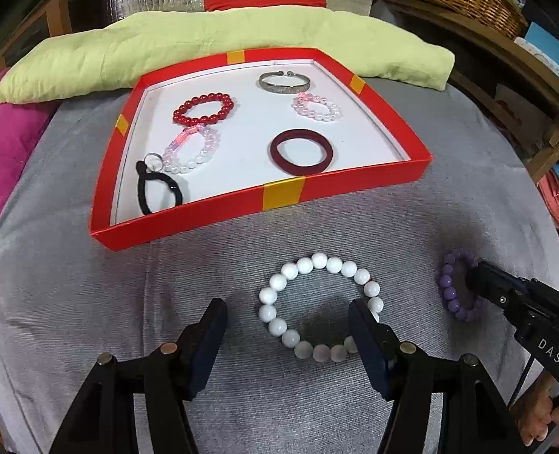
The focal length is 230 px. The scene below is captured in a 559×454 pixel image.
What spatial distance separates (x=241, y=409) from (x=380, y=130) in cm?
25.7

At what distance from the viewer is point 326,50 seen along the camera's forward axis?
11.17 inches

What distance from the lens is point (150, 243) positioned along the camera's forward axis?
0.466 ft

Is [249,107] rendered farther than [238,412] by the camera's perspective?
Yes

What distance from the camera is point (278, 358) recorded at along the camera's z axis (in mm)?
109

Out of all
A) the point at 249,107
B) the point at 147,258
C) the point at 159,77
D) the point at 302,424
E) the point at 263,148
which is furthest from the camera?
the point at 159,77

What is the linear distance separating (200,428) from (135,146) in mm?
242

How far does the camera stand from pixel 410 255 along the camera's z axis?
141 mm

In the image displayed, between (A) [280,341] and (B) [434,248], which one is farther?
(B) [434,248]

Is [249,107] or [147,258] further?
[249,107]

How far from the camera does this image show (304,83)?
249mm

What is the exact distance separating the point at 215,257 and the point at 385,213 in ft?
0.40

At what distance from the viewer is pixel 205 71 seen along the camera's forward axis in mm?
264

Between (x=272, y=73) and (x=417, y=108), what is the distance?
0.22 m

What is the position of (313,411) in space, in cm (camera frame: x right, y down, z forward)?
(1.8, 9.8, 9.4)

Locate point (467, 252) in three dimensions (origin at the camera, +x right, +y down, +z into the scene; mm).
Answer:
(154, 18, 142)

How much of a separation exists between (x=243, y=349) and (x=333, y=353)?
49 mm

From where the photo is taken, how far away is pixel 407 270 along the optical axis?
0.445ft

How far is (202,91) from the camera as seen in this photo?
0.785 feet

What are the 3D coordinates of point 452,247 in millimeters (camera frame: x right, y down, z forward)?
(138, 14, 146)

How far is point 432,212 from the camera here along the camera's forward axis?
0.16m

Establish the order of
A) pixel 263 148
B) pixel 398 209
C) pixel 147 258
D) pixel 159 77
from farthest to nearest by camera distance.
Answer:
pixel 159 77
pixel 263 148
pixel 398 209
pixel 147 258

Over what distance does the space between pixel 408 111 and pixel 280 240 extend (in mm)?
272
